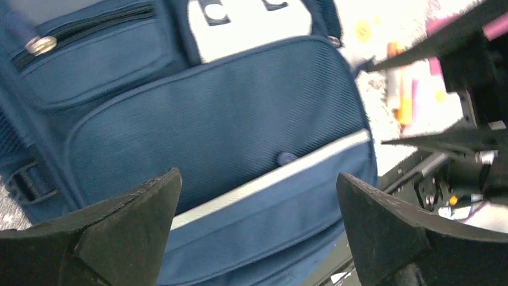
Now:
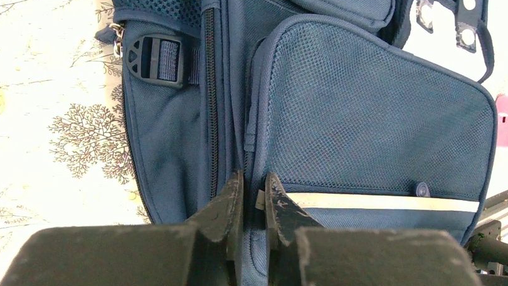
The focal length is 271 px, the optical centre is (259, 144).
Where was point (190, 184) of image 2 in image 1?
hidden
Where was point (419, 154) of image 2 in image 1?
[268, 133]
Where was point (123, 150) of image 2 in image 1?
hidden
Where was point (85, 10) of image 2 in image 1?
out of view
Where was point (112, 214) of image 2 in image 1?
hidden
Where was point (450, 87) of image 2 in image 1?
[280, 66]
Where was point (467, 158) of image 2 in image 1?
[326, 118]
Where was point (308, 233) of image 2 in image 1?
on the gripper
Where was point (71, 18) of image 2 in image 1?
out of view
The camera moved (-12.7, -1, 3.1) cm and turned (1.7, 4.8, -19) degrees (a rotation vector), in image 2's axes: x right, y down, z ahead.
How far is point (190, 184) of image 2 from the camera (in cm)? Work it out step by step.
Same point in image 1: hidden, so can't triangulate
Depth ≈ 20.8 cm
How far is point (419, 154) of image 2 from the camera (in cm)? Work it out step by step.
Same point in image 1: (268, 133)
Lens distortion: small
With the camera's turn undone = (268, 133) rotated by (-1.7, -4.8, 19) degrees = (247, 141)
Disparity in x = 247 − 419 = -172 px
Pixels from centre = 247 − 259 = -12 px
Depth = (focal length × move right − pixels from centre × move ahead) ÷ disparity = (271 × (-12.7) − (-12) × 3.1) ÷ (-172) = (-3441.7 − (-37.2)) ÷ (-172) = -3404.5 ÷ (-172) = 19.8 cm
